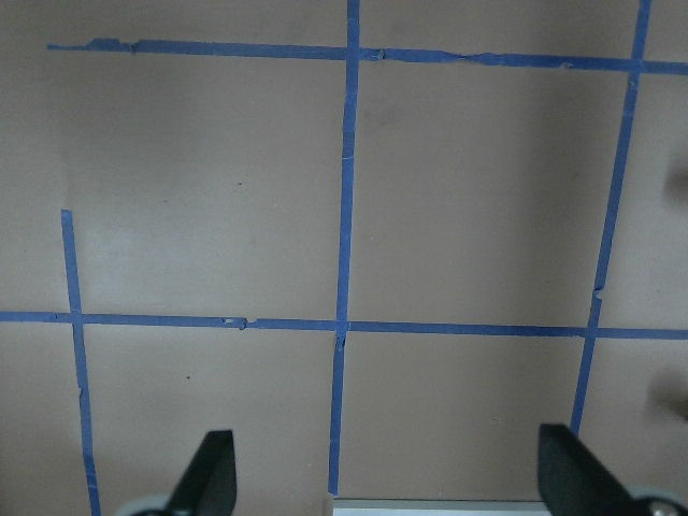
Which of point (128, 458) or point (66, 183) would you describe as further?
point (128, 458)

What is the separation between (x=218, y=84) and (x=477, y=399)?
1.232 feet

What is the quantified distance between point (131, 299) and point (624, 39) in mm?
482

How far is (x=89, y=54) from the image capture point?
0.408 metres

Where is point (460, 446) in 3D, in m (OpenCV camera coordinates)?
(0.115, 0.190, 0.504)

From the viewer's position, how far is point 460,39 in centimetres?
40.9

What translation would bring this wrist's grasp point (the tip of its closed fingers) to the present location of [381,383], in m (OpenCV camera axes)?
(0.022, 0.064, 0.325)

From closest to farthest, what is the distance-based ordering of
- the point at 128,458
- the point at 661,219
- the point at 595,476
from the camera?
the point at 595,476
the point at 661,219
the point at 128,458

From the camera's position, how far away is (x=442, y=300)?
1.526 ft

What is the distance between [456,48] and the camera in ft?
1.349

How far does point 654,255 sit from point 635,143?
0.343 ft

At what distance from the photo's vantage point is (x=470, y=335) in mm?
474

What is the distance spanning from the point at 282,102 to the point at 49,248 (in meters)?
0.246

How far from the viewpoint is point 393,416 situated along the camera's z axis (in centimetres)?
49.4

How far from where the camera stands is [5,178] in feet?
1.416

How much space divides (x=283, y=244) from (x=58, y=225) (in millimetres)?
199

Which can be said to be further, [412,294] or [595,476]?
[412,294]

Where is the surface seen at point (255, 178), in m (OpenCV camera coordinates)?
(-0.079, -0.069, 0.435)

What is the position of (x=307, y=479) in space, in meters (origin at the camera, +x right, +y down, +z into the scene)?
(-0.039, 0.227, 0.510)

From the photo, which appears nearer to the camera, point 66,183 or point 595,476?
point 595,476

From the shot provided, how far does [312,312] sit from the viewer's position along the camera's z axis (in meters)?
0.466

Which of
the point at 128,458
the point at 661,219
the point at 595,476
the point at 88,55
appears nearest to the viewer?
the point at 595,476

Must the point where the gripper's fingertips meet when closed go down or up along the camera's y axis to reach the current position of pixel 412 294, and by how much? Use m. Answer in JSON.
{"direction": "up", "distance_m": 0.024}

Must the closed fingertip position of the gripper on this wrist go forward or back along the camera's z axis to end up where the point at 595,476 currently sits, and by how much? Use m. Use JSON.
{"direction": "back", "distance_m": 0.046}

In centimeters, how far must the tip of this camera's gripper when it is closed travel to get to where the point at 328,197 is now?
30.2

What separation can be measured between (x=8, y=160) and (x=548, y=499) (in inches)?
18.75

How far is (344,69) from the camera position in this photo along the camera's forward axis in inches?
16.29
